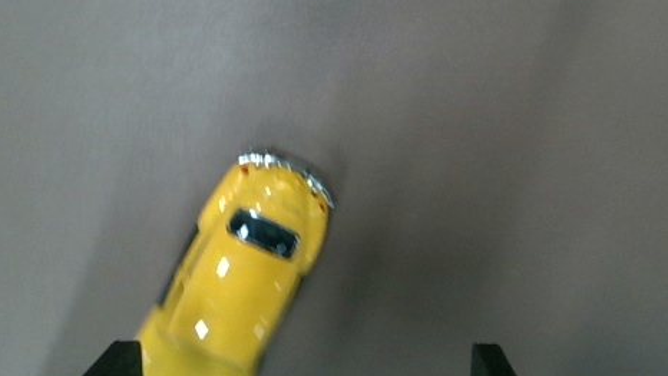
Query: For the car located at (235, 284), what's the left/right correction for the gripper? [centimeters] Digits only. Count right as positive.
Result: -2.4
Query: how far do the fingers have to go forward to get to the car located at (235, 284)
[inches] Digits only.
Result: 0.6
